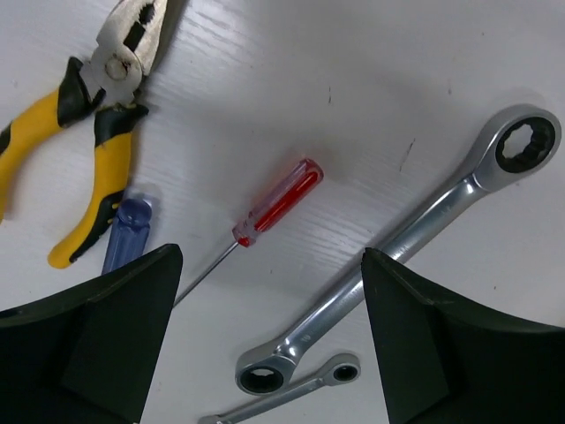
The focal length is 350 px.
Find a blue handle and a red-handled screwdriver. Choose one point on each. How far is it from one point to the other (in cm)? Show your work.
Blue handle: pixel (124, 234), depth: about 16.4 cm
Red-handled screwdriver: pixel (278, 201), depth: about 16.3 cm
Difference across the image: about 7.5 cm
Depth difference = 16.4 - 16.3 = 0.1 cm
Total distance = sqrt(difference across the image^2 + depth difference^2) = sqrt(7.5^2 + 0.1^2) = 7.5 cm
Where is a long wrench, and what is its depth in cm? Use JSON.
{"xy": [415, 238], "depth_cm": 18.3}
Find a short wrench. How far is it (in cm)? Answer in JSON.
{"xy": [291, 393], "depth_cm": 24.1}
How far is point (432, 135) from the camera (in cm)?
15.9
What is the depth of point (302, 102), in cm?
15.0
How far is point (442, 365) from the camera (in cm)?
7.2
